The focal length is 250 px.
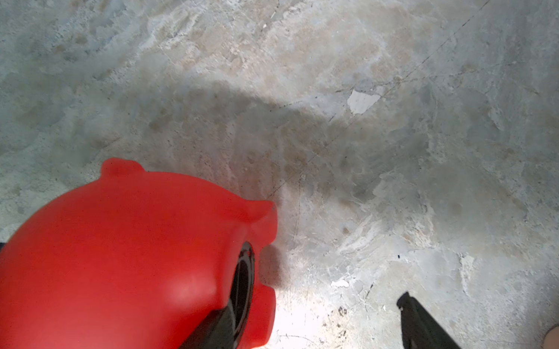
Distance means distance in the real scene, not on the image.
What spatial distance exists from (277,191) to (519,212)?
0.157m

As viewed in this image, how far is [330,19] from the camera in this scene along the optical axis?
16.0 cm

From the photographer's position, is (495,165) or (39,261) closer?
(39,261)

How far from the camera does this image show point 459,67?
147mm

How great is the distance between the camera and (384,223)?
159mm

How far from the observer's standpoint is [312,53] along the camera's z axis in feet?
0.535

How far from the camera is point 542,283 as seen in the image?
14.3 cm

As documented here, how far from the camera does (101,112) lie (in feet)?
0.624

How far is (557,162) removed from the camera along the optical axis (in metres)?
0.139

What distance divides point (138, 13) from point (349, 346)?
10.00 inches

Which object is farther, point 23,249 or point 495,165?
point 495,165

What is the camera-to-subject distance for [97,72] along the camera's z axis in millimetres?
190

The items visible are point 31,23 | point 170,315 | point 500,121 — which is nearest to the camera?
point 170,315

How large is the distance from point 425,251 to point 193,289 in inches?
5.54

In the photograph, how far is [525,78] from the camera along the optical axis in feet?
0.460

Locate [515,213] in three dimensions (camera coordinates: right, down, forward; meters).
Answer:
(0.152, 0.024, 0.144)

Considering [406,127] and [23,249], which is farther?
[406,127]

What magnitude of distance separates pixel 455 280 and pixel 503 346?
5.1 centimetres

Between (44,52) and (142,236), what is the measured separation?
0.182m

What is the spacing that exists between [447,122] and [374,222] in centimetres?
7.7

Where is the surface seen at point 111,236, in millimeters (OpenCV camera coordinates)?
(-58, 20, 97)

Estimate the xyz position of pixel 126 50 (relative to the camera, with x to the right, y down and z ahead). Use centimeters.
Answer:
(-10.3, -8.0, 18.5)

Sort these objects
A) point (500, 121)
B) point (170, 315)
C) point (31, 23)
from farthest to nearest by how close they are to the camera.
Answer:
point (31, 23) > point (500, 121) > point (170, 315)
